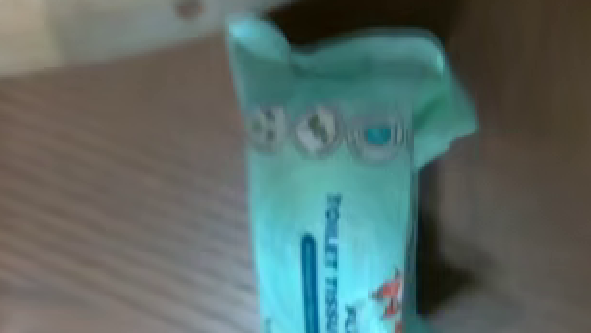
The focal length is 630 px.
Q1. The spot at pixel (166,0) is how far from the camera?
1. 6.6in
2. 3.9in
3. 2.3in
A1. 1

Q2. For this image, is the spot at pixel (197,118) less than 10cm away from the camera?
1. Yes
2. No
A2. 2

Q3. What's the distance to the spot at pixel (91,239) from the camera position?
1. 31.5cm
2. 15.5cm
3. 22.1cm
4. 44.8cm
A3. 3

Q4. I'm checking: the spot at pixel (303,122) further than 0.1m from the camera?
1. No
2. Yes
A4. 2

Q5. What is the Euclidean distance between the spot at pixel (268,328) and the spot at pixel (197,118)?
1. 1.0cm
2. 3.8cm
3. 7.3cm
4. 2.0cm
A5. 3

